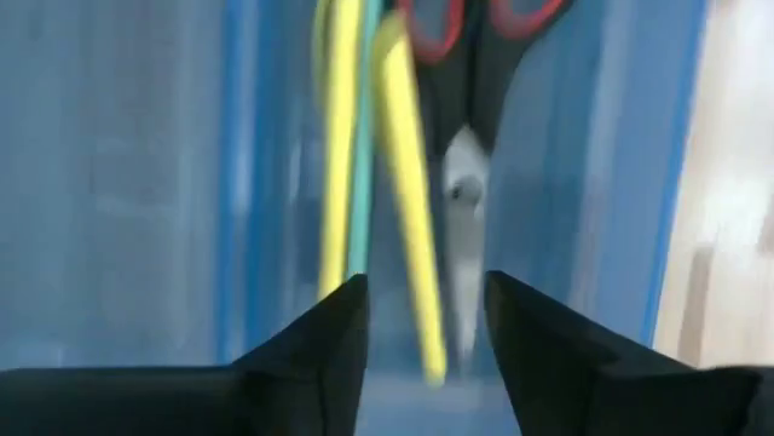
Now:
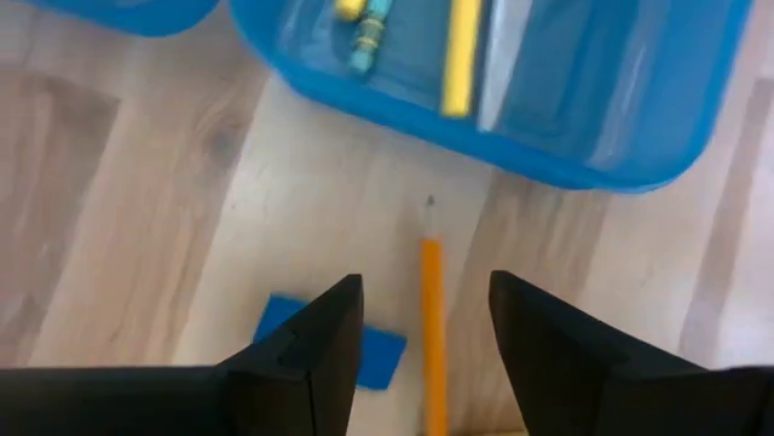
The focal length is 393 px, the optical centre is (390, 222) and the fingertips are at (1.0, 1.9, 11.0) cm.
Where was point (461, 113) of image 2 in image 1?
[440, 370]
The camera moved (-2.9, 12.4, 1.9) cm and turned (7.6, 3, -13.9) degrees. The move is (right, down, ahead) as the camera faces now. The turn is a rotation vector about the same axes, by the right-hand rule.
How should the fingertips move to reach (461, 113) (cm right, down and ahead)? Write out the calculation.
In image 1: (440, 370)
Lens distortion: small
With the camera's turn undone = (440, 370) rotated by (-7.6, -3, 13.9) degrees = (376, 438)
Disparity in y = 438 − 113 = 325 px
Pixels from centre = 438 − 222 = 216 px
Depth = (focal length × move down − pixels from centre × move ahead) ÷ disparity = (393 × 12.4 − 216 × 1.9) ÷ 325 = (4873.2 − 410.4) ÷ 325 = 4462.8 ÷ 325 = 13.7 cm
Right of the camera = (x − centre x) × depth ÷ focal length = (461 − 390) × 13.7 ÷ 393 = 2.5 cm
Down from the camera = (y − centre y) × depth ÷ focal length = (113 − 222) × 13.7 ÷ 393 = -3.8 cm
From the fingertips = (right, down, depth) − fingertips = (2.5, -3.8, 13.7) − (1.0, 1.9, 11.0) = (1.5, -5.7, 2.7) cm
If I closed now, would that point be between the fingertips? no
